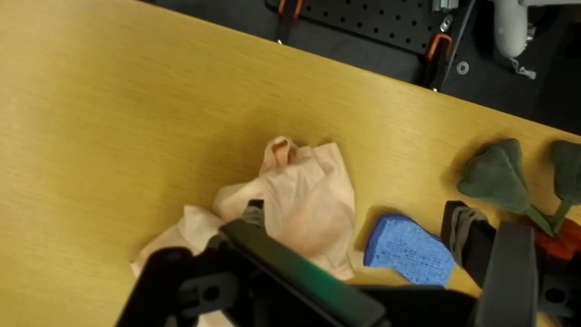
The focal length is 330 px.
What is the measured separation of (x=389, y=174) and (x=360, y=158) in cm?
4.0

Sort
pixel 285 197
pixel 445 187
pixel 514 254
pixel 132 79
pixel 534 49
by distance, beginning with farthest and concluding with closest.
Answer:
pixel 534 49
pixel 445 187
pixel 132 79
pixel 285 197
pixel 514 254

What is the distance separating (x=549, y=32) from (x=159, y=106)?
0.569 metres

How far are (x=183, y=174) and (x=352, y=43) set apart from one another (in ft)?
1.006

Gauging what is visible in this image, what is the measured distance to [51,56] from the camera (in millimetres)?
334

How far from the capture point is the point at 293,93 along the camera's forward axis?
0.359 m

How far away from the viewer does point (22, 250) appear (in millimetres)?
373

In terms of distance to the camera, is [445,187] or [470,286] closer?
[445,187]

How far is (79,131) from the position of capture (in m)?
0.351

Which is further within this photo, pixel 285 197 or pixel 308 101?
pixel 308 101

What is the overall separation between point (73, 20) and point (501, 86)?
57.3cm

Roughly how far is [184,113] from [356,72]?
7.51 inches

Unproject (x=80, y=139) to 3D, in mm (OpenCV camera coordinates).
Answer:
(-224, -28, 353)

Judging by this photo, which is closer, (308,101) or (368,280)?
(308,101)

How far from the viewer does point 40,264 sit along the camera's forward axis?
37.8 centimetres

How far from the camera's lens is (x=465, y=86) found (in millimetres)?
513

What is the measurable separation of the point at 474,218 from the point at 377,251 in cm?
25.9

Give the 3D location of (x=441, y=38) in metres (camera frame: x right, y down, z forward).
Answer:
(0.215, -0.182, 0.478)

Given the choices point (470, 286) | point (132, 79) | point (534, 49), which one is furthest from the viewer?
point (534, 49)

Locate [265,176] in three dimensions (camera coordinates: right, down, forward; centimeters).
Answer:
(-2.4, 1.1, 30.5)

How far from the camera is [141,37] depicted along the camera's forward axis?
337 mm

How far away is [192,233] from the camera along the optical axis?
30.2 centimetres

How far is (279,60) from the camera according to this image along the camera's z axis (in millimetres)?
351
